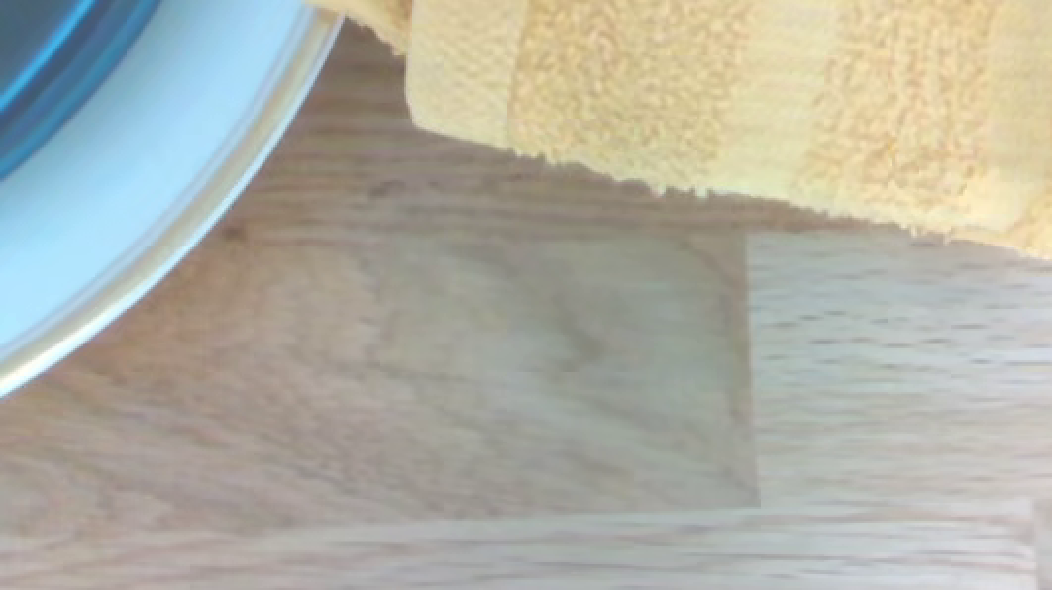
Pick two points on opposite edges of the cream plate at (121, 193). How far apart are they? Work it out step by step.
Real span ≈ 2.7 cm
Edges: (106, 83), (246, 182)
Span in the image = √((246 - 106)² + (182 - 83)²) = 171 px
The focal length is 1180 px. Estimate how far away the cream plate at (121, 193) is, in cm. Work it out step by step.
Depth = focal length · real span / span in the image = 1180 · 2.7 / 171 = 18.6 cm
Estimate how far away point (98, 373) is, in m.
0.21
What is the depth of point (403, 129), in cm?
21.2
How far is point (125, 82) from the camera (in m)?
0.19
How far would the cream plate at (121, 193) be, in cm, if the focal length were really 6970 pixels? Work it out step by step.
Depth = focal length · real span / span in the image = 6970 · 2.7 / 171 = 110.1 cm
